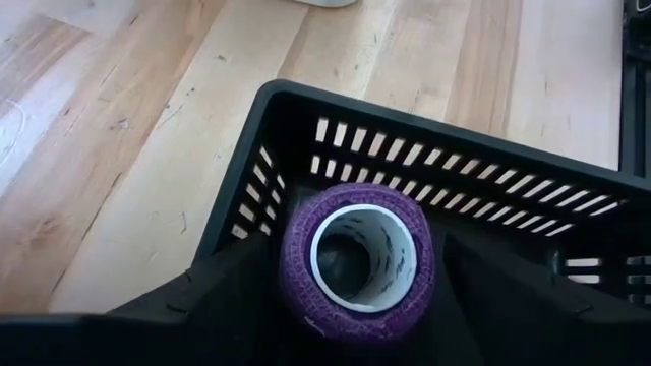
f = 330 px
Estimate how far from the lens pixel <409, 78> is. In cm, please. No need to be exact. Maybe 18 cm.
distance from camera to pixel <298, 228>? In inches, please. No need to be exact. Depth: 4 in.
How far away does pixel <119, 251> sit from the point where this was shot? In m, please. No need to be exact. About 0.14 m from the camera.
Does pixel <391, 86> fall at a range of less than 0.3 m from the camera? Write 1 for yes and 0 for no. 1
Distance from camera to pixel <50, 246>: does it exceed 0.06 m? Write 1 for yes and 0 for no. 1
